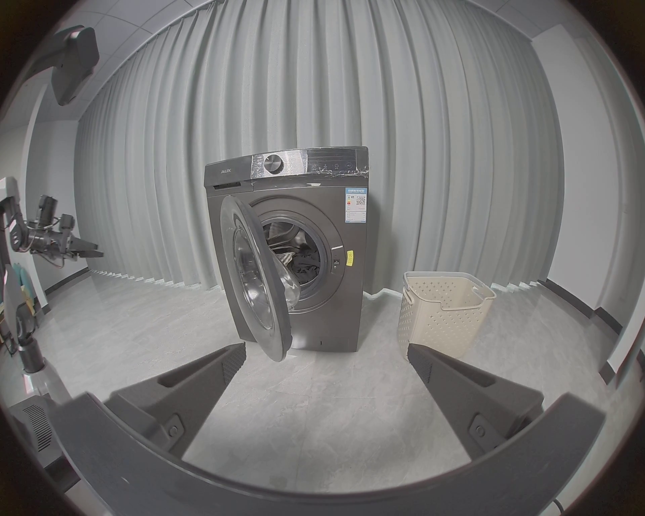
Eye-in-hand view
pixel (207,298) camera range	47.0 in
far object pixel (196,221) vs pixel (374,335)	pixel (196,221)
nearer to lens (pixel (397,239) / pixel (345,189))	pixel (345,189)
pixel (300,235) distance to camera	33.8 in
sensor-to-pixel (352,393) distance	21.9 in
